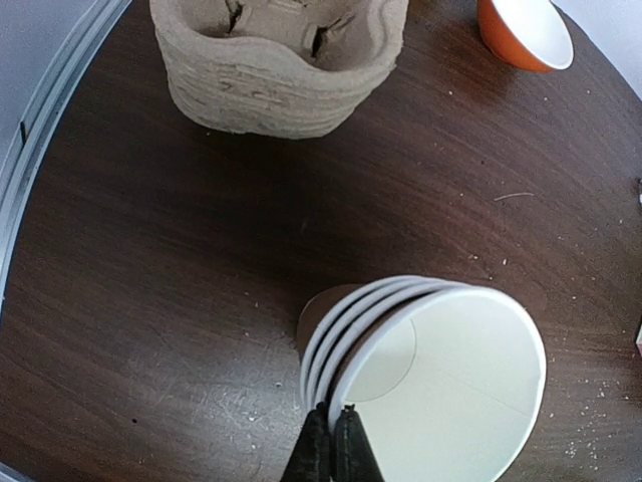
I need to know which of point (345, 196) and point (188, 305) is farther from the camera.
Farther: point (345, 196)

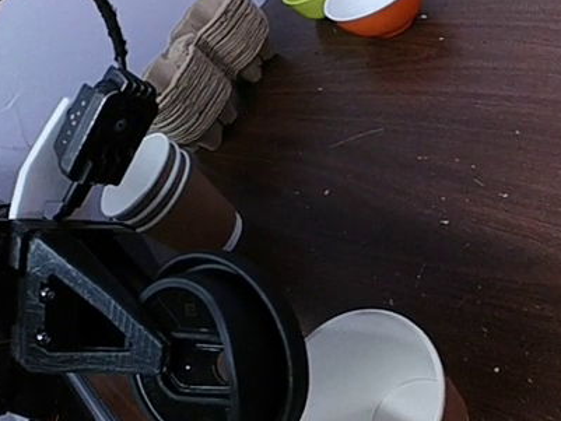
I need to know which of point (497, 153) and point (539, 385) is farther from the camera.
Farther: point (497, 153)

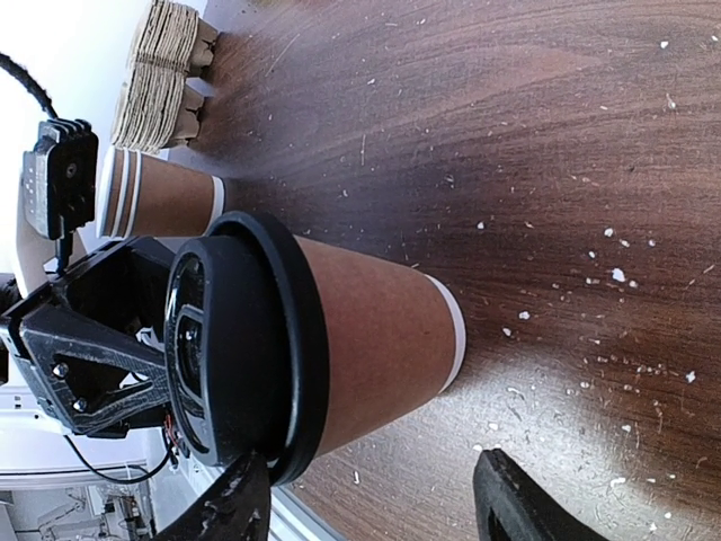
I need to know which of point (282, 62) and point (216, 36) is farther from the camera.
Farther: point (216, 36)

